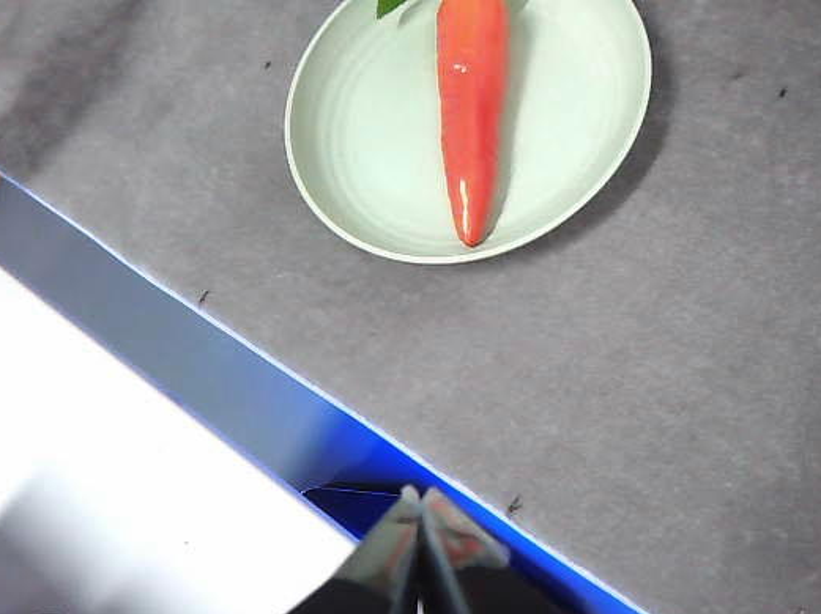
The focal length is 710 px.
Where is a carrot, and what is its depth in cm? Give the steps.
Pixel: (473, 110)
Endpoints: (440, 124), (500, 124)
Span in the image = 500 - 440 = 60 px
Actual span ≈ 3.1 cm
Depth = focal length · actual span / span in the image = 710 · 3.1 / 60 = 36.7 cm
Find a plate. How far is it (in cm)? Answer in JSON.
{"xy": [364, 150], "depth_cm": 41.3}
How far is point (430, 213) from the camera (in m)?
0.389
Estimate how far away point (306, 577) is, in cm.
35.7
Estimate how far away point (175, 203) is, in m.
0.440
